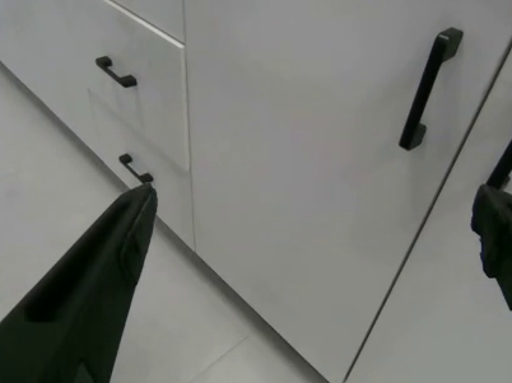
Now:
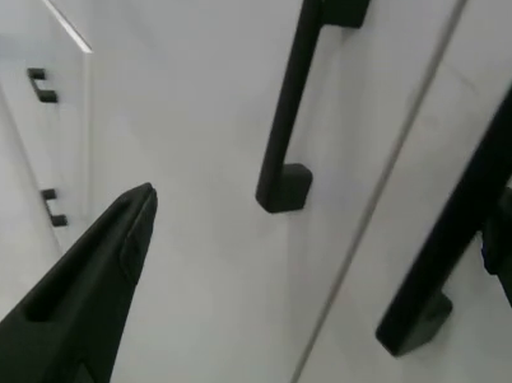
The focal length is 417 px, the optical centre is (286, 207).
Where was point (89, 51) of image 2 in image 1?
[182, 46]
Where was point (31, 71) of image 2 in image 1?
[99, 60]
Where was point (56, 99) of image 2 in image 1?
[136, 83]
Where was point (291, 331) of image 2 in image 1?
[418, 209]
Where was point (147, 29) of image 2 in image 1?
[274, 45]
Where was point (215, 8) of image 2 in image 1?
[351, 44]
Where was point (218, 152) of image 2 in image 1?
[356, 122]
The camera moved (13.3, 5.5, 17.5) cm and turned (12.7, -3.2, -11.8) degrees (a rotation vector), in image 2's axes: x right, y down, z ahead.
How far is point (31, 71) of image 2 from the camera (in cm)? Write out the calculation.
Same point in image 1: (99, 60)
Lens distortion: small
With the camera's turn undone = (99, 60) rotated by (-12.7, 3.2, 11.8) degrees = (158, 130)
Shift in x = 158 − 31 = 127 px
Pixels from centre = 158 − 286 = -128 px
Depth = (focal length × move right − pixels from centre × move ahead) ÷ shift = (417 × 13.3 − (-128) × 17.5) ÷ 127 = (5546.1 − (-2240)) ÷ 127 = 7786.1 ÷ 127 = 61.3 cm
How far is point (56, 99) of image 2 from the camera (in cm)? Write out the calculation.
Same point in image 1: (136, 83)
Lens distortion: small
With the camera's turn undone = (136, 83) rotated by (-12.7, 3.2, 11.8) degrees = (185, 156)
Shift in x = 185 − 56 = 129 px
Pixels from centre = 185 − 286 = -101 px
Depth = (focal length × move right − pixels from centre × move ahead) ÷ shift = (417 × 13.3 − (-101) × 17.5) ÷ 129 = (5546.1 − (-1767.5)) ÷ 129 = 7313.6 ÷ 129 = 56.7 cm
